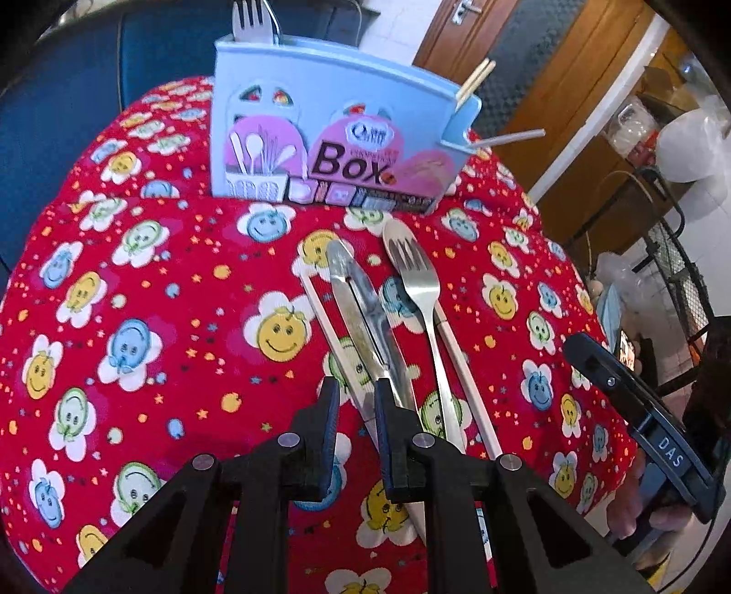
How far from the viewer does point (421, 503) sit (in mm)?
110

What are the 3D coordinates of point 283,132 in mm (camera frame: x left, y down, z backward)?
(44, -105, -135)

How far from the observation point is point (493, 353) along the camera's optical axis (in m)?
0.17

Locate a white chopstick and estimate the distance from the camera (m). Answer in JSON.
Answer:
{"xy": [336, 341], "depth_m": 0.142}

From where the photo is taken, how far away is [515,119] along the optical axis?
990 mm

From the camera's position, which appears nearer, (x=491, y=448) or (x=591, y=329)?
(x=491, y=448)

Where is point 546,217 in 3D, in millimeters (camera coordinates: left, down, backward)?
(-938, -478, -1129)

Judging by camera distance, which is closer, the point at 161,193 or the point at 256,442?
the point at 256,442

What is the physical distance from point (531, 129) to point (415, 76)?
4.490ft

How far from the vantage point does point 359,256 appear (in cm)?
17.7

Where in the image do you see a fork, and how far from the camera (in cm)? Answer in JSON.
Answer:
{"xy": [423, 297], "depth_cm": 16.4}

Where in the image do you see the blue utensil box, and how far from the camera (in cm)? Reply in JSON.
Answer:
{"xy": [329, 133], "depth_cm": 14.2}

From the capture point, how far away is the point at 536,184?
46.84 inches

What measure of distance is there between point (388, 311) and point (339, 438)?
7.6 cm

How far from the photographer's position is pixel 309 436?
82mm

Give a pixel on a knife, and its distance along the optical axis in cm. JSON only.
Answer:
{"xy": [361, 315], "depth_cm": 15.5}

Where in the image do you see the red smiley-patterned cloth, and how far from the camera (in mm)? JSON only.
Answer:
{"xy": [151, 293], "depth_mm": 125}

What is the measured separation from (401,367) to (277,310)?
7.1 centimetres

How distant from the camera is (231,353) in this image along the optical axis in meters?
0.13

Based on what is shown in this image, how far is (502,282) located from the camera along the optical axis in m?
0.21

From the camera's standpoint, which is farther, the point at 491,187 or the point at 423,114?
the point at 491,187

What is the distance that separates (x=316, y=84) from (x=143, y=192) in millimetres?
162
